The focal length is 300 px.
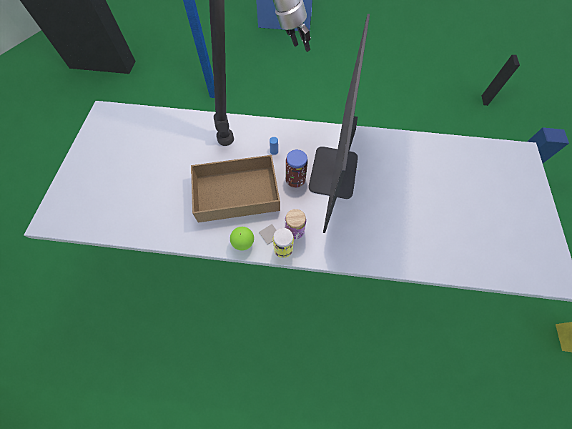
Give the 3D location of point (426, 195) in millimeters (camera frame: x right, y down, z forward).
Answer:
(533, -72, 1151)

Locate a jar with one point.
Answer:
[296, 168]

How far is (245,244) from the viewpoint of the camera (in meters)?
0.996

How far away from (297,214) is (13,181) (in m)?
2.156

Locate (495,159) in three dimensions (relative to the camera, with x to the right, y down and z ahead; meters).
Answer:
(0.849, -0.224, 1.228)

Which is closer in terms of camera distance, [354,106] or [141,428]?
[354,106]

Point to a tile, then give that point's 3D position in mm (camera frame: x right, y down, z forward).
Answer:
[268, 234], at (-62, 69, 1071)

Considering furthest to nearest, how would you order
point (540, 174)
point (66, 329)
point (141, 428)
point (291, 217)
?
1. point (66, 329)
2. point (141, 428)
3. point (540, 174)
4. point (291, 217)

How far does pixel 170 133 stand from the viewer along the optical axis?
1.272 meters

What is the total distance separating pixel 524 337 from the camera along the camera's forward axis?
5.379 feet

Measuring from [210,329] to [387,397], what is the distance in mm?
970

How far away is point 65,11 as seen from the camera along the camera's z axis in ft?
6.823

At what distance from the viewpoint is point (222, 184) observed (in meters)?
1.162

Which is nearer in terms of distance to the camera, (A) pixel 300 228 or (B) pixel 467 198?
(A) pixel 300 228

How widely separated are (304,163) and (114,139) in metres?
0.818

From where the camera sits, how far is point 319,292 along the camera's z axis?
1.734 metres

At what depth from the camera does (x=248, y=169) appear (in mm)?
1188

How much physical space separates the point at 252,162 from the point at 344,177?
14.01 inches

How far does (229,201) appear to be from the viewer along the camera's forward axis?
1129 mm
